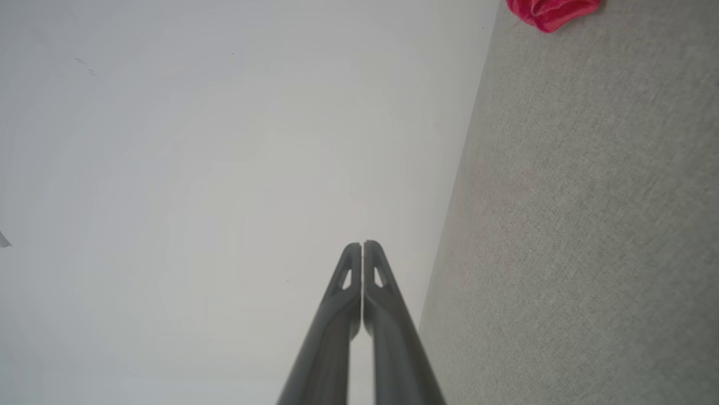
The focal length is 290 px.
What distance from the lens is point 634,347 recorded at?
0.137 m

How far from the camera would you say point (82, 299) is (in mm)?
597

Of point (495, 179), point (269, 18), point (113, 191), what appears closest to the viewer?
point (495, 179)

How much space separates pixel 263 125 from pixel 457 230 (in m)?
0.342

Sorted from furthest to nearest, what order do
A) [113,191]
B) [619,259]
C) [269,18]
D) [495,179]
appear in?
[113,191]
[269,18]
[495,179]
[619,259]

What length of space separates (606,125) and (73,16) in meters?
0.646

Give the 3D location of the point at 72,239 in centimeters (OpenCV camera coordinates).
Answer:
(-55.8, 7.2, 53.8)

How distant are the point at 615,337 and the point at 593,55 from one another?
0.520ft

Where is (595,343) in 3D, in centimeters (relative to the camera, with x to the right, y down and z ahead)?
(13.4, 8.0, 16.0)

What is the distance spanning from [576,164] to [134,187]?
62.1 cm

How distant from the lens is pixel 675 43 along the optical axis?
11.7 cm

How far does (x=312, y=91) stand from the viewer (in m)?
0.451

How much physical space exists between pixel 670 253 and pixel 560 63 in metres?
0.138

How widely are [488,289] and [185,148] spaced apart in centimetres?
49.1

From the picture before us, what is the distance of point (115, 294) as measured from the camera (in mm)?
595

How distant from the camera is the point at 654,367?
0.127 m

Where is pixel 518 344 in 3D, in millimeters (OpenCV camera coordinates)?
(129, 115, 233)

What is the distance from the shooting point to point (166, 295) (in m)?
0.606

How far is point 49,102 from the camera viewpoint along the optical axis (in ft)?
1.439

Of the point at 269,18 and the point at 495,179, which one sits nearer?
the point at 495,179

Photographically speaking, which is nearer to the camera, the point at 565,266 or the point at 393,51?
the point at 565,266

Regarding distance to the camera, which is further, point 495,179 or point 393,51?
point 393,51

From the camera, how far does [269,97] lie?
44.9cm
